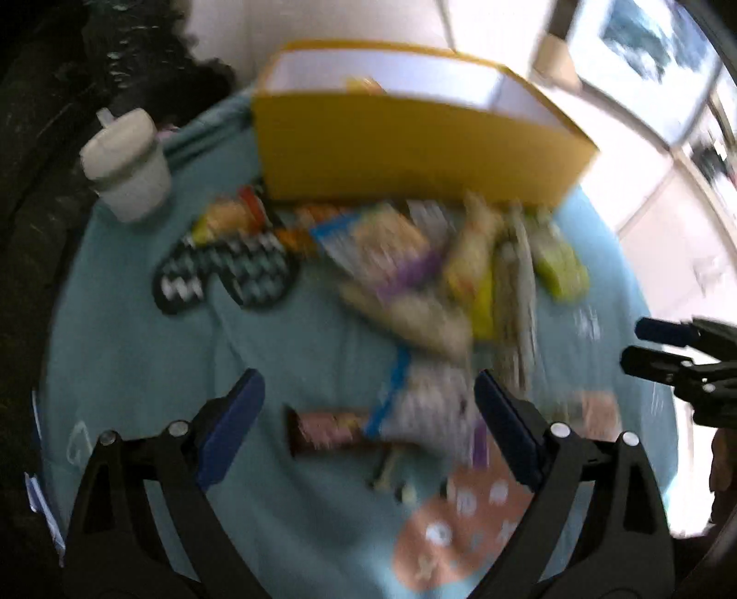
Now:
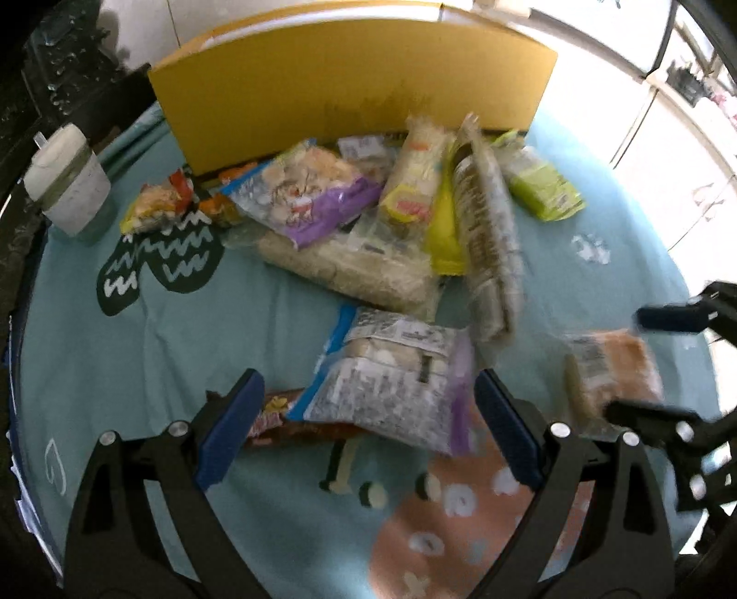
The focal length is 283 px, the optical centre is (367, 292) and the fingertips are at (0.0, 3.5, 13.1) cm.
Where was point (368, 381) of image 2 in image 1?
[426, 412]
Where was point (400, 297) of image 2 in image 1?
[449, 351]
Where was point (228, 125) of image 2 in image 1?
[317, 166]
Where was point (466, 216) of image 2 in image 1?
[502, 293]
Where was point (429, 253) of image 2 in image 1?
[470, 317]
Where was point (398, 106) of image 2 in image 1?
[459, 179]
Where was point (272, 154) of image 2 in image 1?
[350, 200]
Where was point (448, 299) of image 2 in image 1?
[480, 356]
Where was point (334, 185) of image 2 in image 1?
[411, 254]
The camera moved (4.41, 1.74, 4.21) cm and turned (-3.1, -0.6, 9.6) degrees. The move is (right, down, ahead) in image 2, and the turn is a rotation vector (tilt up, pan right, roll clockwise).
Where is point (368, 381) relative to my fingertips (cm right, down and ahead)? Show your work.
Match in image 1: (426, 412)
Lens distortion: too large to triangulate
Estimated depth ~ 10.9 cm
Right of the camera = (x - centre x) * depth / focal length = (368 - 367) * 10.9 / 283 = 0.0 cm
Down from the camera = (y - centre y) * depth / focal length = (381 - 292) * 10.9 / 283 = 3.4 cm
From the fingertips = (right, down, depth) - fingertips = (0.0, 3.4, 10.9) - (0.0, 3.5, 13.1) = (0.0, -0.1, -2.2) cm
Would the fingertips close on that exact spot? yes
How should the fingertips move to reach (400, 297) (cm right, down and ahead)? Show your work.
Match in image 1: (449, 351)
Lens distortion: small
Corrected for the turn = (449, 351) rotated by (3.1, 0.6, -9.6) degrees = (459, 321)
Disparity in x = 459 - 400 = 59 px
Pixels from centre = 459 - 367 = 92 px
Depth = (focal length * move right - pixels from centre * move ahead) / disparity = (283 * 4.41 - 92 * 4.21) / 59 = (1248.03 - 387.32) / 59 = 860.71 / 59 = 14.6 cm
Right of the camera = (x - centre x) * depth / focal length = (400 - 367) * 14.6 / 283 = 1.7 cm
Down from the camera = (y - centre y) * depth / focal length = (297 - 292) * 14.6 / 283 = 0.3 cm
From the fingertips = (right, down, depth) - fingertips = (1.7, 0.3, 14.6) - (0.0, 3.5, 13.1) = (1.7, -3.2, 1.5) cm
Would the fingertips close on that exact spot? no
